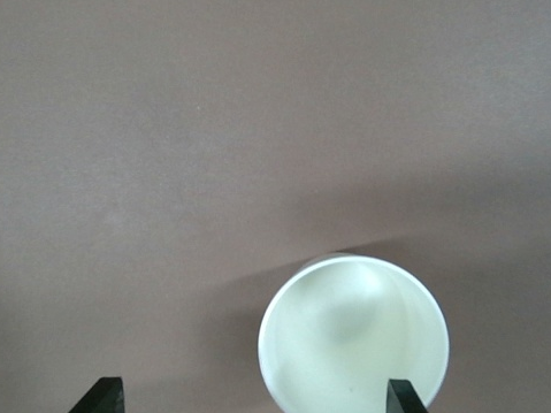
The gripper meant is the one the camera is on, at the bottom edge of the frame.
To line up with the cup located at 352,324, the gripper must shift right.
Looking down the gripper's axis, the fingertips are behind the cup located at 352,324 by 9.5 centimeters.
